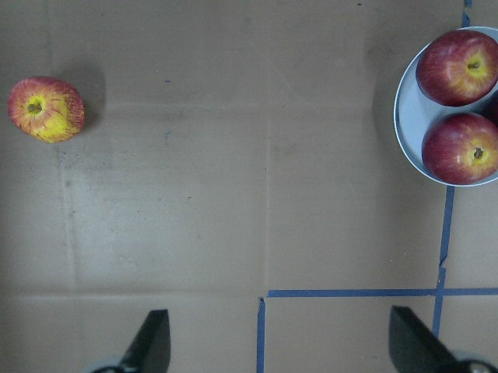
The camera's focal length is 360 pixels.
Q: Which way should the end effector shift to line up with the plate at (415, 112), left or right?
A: right
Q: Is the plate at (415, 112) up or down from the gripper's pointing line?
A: up
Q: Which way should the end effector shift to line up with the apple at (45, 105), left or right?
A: left
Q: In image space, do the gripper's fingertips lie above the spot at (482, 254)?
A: no
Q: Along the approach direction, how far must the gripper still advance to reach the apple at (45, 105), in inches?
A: 8.6 in
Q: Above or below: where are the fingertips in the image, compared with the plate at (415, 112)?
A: below
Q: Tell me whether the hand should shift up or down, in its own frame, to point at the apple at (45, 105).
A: up
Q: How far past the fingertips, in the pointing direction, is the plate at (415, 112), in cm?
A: 28.2 cm
